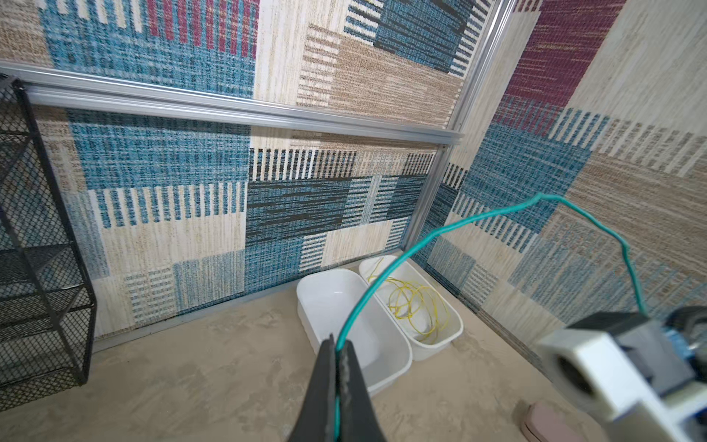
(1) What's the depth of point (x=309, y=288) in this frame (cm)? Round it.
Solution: about 56cm
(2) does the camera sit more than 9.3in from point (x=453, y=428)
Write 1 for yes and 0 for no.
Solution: 1
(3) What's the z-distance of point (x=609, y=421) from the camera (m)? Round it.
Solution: about 0.12m
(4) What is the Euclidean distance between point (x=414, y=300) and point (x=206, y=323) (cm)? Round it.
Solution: about 48cm
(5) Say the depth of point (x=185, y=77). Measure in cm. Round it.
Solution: about 33cm
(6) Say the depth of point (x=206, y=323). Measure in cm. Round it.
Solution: about 48cm
